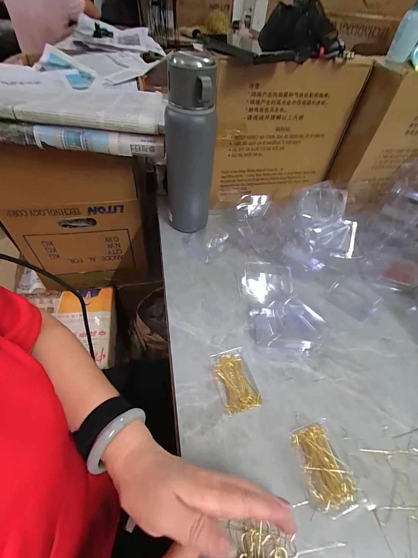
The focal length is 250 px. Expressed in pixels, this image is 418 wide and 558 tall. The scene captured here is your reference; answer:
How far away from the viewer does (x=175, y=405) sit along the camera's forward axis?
31.5cm

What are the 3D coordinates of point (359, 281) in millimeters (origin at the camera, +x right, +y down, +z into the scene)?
(280, 5, 468)

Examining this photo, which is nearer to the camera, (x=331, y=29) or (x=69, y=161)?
(x=331, y=29)

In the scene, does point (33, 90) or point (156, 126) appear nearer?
point (156, 126)

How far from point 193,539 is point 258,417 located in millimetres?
148

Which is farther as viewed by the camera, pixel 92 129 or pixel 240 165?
pixel 240 165

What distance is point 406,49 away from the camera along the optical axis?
0.44 metres

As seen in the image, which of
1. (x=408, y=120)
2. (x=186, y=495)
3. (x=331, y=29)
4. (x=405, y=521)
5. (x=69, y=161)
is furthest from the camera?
(x=69, y=161)

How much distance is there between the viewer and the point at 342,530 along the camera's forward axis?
0.25 meters

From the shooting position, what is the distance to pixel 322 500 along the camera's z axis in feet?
0.85

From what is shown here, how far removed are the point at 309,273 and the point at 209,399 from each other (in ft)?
0.94

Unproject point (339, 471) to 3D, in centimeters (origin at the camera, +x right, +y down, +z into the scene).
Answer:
(14.2, 20.8, 27.3)

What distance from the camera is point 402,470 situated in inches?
11.31

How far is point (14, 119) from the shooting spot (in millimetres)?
408

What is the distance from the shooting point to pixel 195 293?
43.2 centimetres

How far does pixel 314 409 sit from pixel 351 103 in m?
0.54

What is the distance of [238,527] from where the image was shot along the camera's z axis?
0.24m

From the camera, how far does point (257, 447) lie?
0.29 metres

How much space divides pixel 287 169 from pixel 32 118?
485mm

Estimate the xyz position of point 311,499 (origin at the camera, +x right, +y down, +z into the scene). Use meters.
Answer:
(0.106, 0.229, 0.262)

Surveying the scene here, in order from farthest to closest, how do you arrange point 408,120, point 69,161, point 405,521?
point 69,161 > point 408,120 > point 405,521

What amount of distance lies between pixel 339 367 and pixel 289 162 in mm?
429

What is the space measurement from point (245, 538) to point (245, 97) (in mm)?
594
